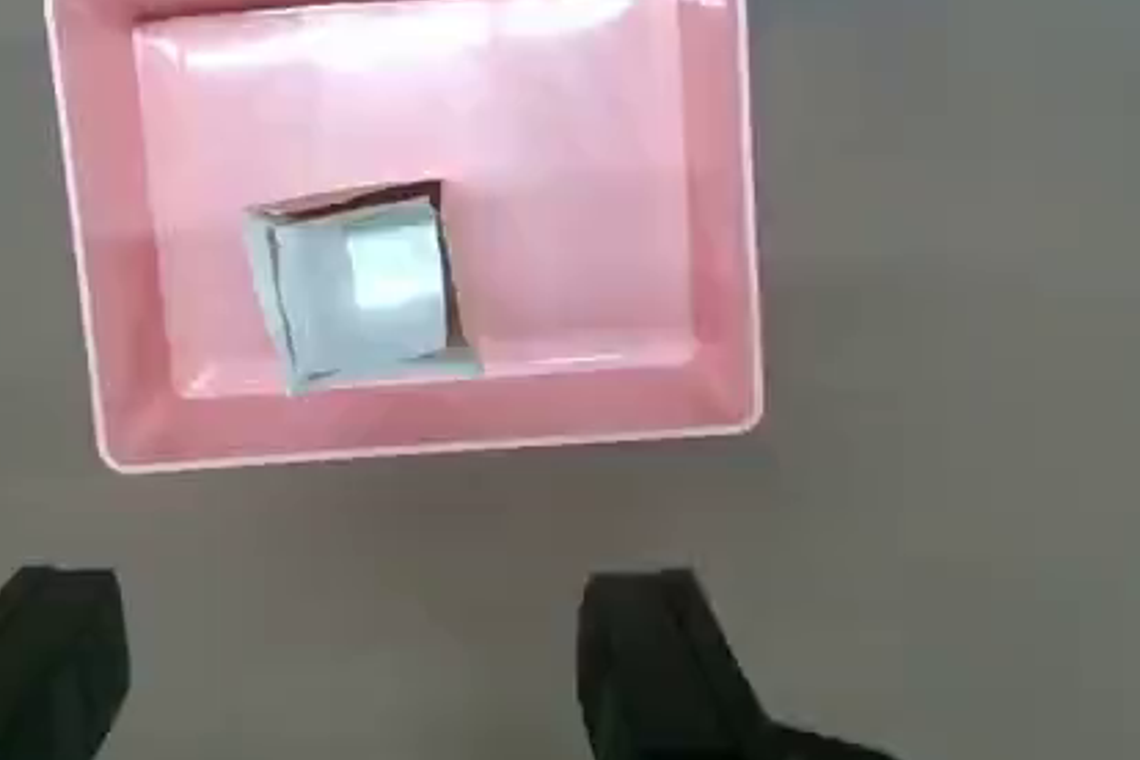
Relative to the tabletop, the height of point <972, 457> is zero centimetres.
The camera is sixty centimetres above the tabletop.
